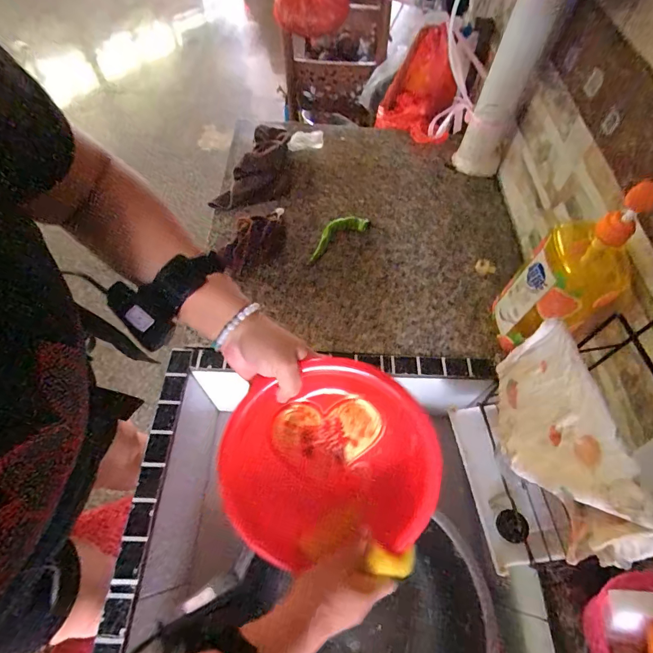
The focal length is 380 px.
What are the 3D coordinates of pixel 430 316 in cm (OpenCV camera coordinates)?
(17.9, -1.8, 64.8)

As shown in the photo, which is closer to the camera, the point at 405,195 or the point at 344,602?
the point at 344,602

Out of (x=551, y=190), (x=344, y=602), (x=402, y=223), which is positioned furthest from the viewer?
(x=402, y=223)

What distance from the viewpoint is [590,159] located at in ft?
1.64

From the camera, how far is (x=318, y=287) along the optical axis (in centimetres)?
66.9

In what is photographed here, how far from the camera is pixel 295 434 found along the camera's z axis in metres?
0.48

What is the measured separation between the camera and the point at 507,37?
0.58m

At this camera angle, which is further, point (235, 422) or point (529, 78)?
point (529, 78)

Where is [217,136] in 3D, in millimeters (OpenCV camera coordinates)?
(-595, -1036, 2031)

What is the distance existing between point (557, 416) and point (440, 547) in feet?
1.03

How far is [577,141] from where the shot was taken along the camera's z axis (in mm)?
542

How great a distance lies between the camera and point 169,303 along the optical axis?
14.50 inches

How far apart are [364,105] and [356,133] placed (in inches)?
10.35

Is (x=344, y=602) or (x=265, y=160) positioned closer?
(x=344, y=602)

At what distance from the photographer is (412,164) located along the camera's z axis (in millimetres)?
818

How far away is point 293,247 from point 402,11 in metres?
0.69

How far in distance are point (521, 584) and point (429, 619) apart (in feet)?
0.46

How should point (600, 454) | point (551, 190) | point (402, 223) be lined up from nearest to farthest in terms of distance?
point (600, 454)
point (551, 190)
point (402, 223)

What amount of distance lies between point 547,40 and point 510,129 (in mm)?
185

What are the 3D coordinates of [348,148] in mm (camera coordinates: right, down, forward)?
(49, -410, 851)

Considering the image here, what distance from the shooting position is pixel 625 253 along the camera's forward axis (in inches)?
16.97

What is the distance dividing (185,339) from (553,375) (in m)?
0.50

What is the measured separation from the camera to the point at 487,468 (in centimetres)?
49.9
